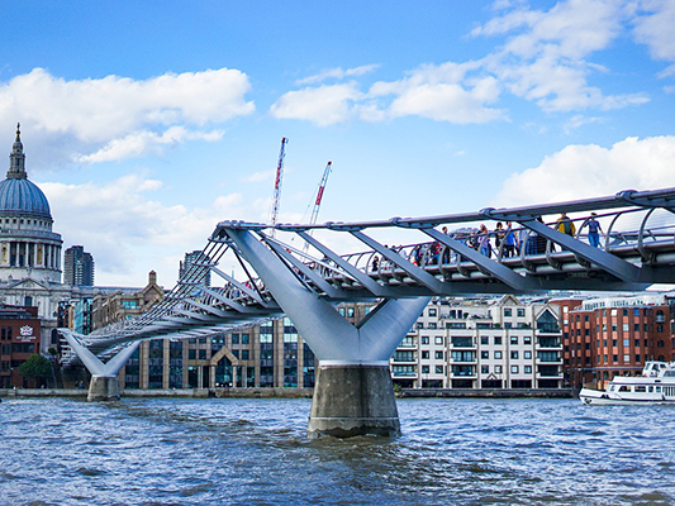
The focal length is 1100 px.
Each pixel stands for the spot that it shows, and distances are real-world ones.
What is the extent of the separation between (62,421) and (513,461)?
1360 inches

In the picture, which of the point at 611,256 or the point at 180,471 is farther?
the point at 180,471

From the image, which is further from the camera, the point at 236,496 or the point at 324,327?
the point at 324,327

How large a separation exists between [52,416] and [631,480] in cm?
4709

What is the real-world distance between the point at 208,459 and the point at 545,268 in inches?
570

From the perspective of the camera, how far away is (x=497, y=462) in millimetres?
37905

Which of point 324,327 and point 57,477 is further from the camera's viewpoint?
point 324,327

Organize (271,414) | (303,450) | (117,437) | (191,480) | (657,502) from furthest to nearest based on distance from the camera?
1. (271,414)
2. (117,437)
3. (303,450)
4. (191,480)
5. (657,502)

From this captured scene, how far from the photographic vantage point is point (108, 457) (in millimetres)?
40974

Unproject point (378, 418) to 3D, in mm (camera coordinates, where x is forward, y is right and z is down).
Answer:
(44571, 1644, 6713)

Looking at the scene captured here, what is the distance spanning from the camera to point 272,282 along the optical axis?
46.5 meters

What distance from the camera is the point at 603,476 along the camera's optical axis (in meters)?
33.7

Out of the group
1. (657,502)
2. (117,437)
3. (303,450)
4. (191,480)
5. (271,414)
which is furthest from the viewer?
(271,414)

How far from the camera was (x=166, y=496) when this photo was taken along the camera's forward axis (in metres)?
29.3

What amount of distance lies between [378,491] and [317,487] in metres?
1.85

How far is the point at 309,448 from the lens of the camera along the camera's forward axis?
4171cm

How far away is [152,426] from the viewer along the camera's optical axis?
194 feet

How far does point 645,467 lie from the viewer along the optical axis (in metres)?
36.6

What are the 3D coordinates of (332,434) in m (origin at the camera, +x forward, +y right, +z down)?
(44.20, -0.21, 7.33)

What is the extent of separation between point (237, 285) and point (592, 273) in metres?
28.9

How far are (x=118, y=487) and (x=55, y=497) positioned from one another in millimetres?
2543

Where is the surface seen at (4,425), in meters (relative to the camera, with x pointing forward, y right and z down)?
(60.74, -18.62, 9.67)

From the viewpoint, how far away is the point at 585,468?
118ft
